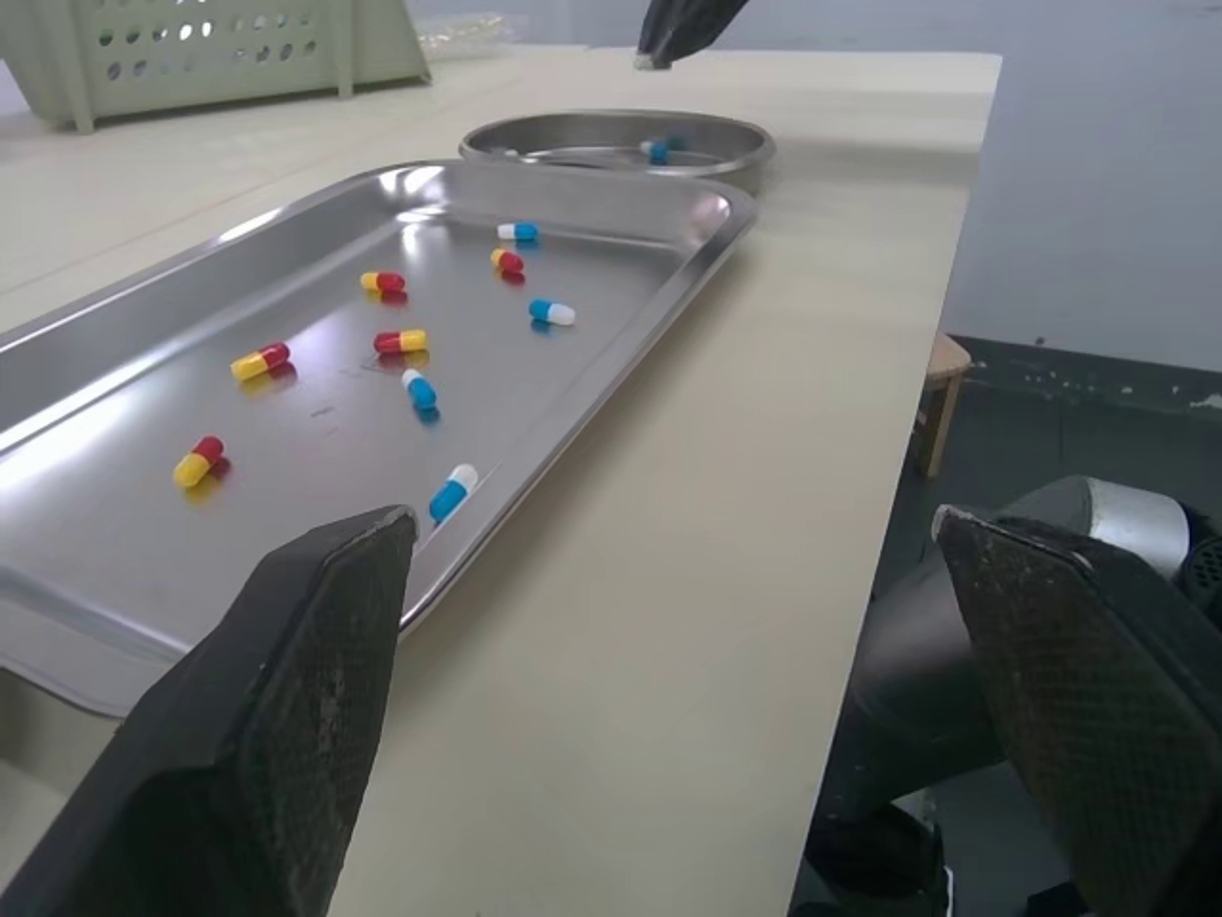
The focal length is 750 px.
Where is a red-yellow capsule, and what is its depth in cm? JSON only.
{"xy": [273, 354], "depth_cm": 27.1}
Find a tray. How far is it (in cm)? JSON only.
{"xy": [575, 132], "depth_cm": 46.9}
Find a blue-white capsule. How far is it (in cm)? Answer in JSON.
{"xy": [545, 310], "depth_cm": 28.8}
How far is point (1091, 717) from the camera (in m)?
0.07
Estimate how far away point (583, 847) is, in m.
0.13
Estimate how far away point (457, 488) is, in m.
0.20
